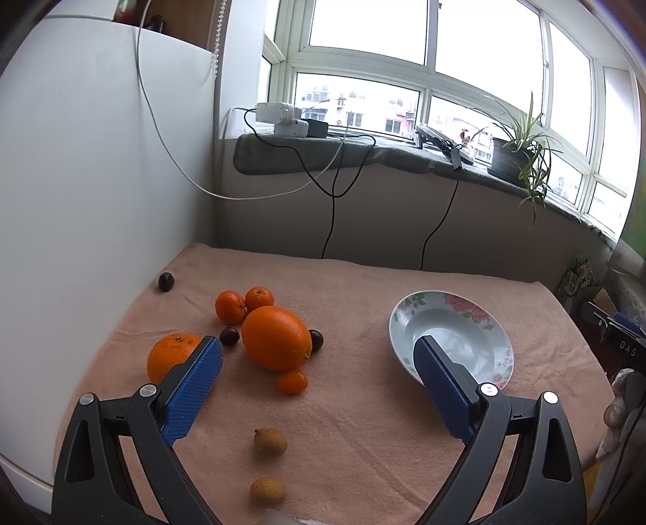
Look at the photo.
Which is at a greater distance from the camera, the spot at <301, 232> or the spot at <389, 364>?
=> spot at <301, 232>
Roughly how much farther back than the spot at <287, 131> is the spot at <356, 131> (cm)? Leave out the unit.
=> 62.6
What's the z-distance of the spot at <392, 266> from the camera (cm)? Leave out the unit.
=> 58.1
If you measured straight from the spot at <392, 266> to the spot at <356, 452> with a ruler, what would you get (cm)? Leave out the unit.
=> 46.3
Say the depth of the spot at <356, 452>. I need it in cm. Leave out the unit.
=> 17.4
What is the distance between the camera and the spot at <452, 459> (cm)? Leave out the unit.
=> 15.7
